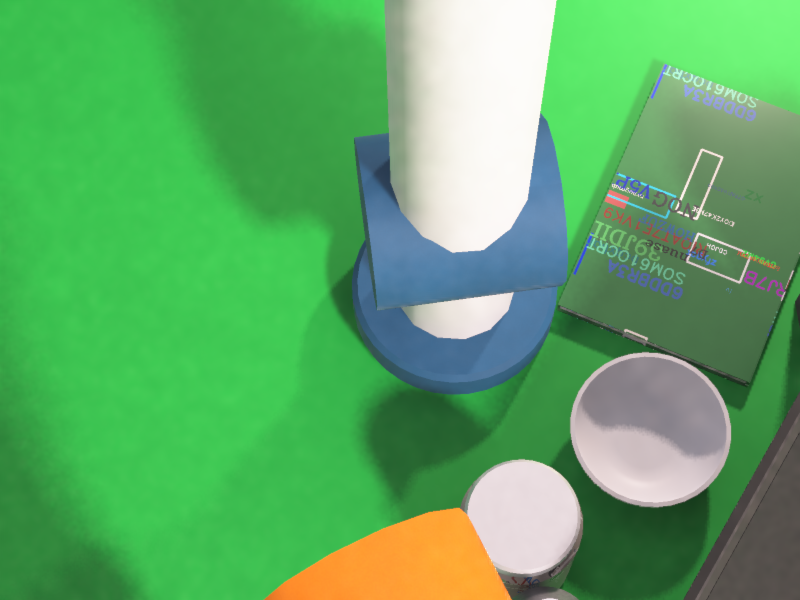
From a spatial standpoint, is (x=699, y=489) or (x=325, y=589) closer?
(x=325, y=589)

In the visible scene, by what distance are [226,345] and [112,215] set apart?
131 mm

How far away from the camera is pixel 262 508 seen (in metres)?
1.142

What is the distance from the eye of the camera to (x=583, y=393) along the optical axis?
113.8cm

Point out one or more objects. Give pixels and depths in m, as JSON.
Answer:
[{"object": "book", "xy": [696, 228], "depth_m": 1.200}]

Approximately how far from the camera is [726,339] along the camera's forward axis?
1170mm

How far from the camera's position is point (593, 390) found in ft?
3.771

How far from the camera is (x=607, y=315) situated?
117.7cm

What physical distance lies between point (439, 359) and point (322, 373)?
0.088 metres

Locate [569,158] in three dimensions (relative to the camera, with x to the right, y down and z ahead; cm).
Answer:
(12.3, -10.3, 123.2)

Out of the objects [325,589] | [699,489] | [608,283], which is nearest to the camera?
[325,589]

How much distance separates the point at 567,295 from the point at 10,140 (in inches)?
16.60

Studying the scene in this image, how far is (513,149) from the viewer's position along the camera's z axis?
0.895 meters

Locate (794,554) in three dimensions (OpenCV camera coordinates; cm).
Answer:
(23.3, 15.0, 100.2)

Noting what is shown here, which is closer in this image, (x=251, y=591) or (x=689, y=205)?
(x=251, y=591)

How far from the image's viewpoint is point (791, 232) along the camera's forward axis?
1.198 m

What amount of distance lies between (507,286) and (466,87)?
23.9cm

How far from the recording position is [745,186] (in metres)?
1.211
